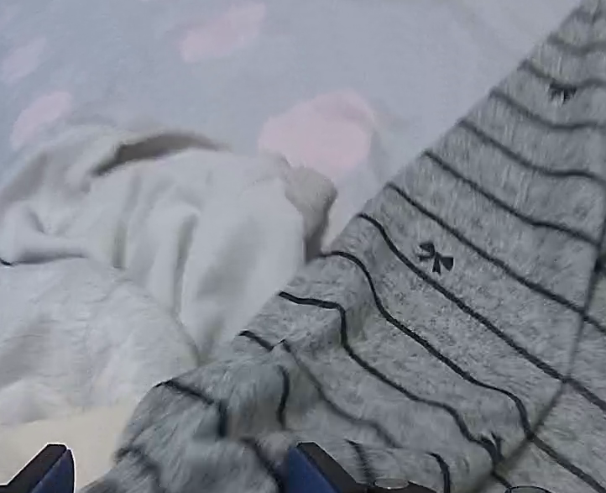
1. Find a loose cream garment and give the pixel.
(165, 251)
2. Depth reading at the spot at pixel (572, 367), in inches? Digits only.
9
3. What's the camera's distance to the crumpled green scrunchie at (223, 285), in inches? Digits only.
Crumpled green scrunchie not visible.
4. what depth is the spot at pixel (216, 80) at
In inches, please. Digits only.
17
